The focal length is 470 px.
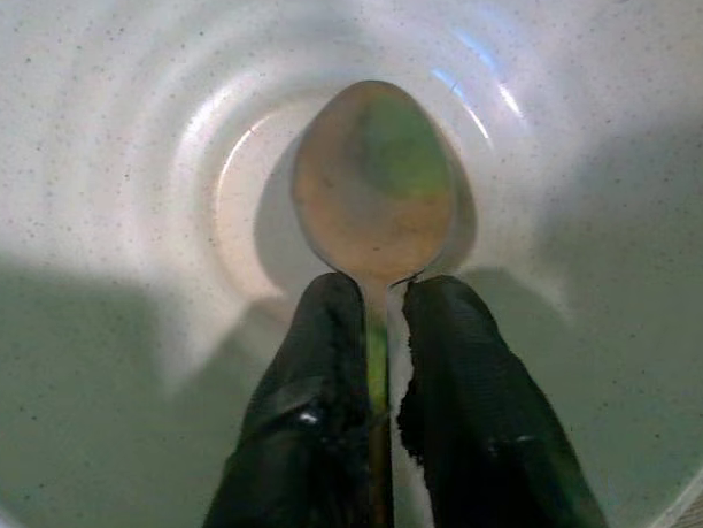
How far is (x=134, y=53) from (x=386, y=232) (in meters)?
0.077

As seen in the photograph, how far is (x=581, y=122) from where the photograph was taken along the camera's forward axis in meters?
0.115

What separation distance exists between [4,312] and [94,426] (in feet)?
0.106

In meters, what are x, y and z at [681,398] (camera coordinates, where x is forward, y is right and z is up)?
(0.094, 0.067, -0.027)

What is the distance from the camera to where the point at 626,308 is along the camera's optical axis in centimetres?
10.8

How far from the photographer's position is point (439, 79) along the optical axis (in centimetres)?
12.5

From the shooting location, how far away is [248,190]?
128mm

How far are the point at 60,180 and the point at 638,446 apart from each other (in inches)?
5.64

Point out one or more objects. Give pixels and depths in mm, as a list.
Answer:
- metal spoon (372,181): 116 mm

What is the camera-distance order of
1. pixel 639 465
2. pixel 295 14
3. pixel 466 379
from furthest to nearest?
pixel 295 14, pixel 639 465, pixel 466 379

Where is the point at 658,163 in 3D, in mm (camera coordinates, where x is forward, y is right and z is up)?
(106, 70, 23)

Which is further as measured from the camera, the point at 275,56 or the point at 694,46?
the point at 275,56

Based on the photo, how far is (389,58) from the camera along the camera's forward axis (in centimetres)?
12.5

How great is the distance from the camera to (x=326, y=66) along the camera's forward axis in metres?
0.125

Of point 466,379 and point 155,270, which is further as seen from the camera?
point 155,270

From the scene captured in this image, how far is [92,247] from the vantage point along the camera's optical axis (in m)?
0.114

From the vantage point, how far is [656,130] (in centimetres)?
10.6

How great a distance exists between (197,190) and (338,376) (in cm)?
8.3
